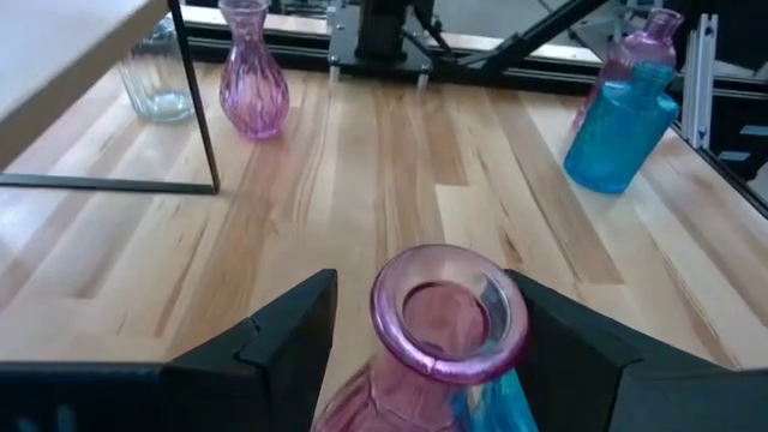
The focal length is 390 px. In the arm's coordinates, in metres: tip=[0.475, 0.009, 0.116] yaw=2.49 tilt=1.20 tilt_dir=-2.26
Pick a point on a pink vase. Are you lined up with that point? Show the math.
Pink vase: at (447, 315)
Going straight down, the gripper lands at: (422, 287)
Offset right in the picture ~ 0.003 m
Offset up in the picture ~ -0.017 m
Picture right, in the arm's axes = (cos(yaw), sin(yaw)) = (cos(2.49), sin(2.49)) = (-0.795, 0.606)
Picture up, in the arm's axes = (-sin(yaw), cos(yaw)) = (-0.606, -0.795)
Move = offset right * picture right + offset up * picture up = 0.003 * (-0.795, 0.606) + (-0.017) * (-0.606, -0.795) = (0.008, 0.015) m
Goal = tip + move = (0.475, 0.009) + (0.008, 0.015) = (0.483, 0.024) m
Distance to move = sqrt(0.008**2 + 0.015**2) = 0.017 m
Lined up (within 0.02 m)? 0.017 < 0.02, so yes
